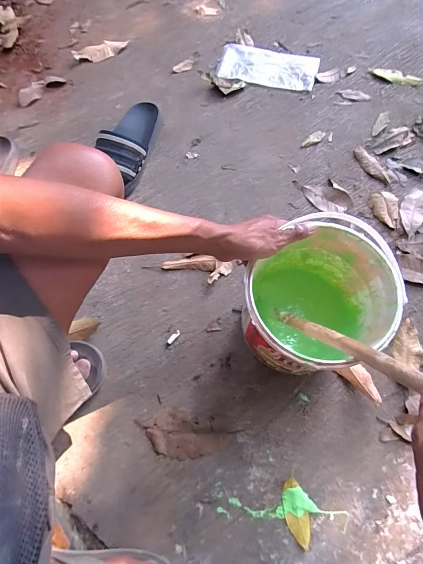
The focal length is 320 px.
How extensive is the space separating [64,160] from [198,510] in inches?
19.61

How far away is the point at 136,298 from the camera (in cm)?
59.4

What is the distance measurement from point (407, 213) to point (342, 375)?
0.35 meters

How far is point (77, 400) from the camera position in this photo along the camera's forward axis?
0.41 m

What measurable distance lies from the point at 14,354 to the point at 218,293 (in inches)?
13.57

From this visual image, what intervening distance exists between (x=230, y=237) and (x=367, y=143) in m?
0.53

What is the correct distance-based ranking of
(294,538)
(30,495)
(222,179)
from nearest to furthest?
1. (30,495)
2. (294,538)
3. (222,179)

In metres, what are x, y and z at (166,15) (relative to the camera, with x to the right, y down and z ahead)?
(-0.127, -0.746, 0.906)

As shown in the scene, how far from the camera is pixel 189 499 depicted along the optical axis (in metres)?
0.48

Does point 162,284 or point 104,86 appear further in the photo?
point 104,86

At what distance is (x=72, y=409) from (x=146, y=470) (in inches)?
6.70

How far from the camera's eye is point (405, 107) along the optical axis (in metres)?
0.75

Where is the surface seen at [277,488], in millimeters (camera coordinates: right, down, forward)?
(98, 308, 482)

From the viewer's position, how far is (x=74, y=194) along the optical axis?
0.929 ft

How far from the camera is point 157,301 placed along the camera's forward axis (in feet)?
1.94

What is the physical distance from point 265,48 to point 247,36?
0.07 m

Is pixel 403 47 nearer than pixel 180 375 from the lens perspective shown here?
No

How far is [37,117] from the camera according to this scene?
776 millimetres

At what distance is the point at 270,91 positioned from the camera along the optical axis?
77.9cm

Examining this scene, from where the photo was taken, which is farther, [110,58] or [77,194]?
[110,58]

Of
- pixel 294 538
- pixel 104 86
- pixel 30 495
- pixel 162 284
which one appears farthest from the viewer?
pixel 104 86

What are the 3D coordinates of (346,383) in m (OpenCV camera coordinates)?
(0.223, 0.168, 0.534)

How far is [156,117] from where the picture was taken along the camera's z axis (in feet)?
2.33
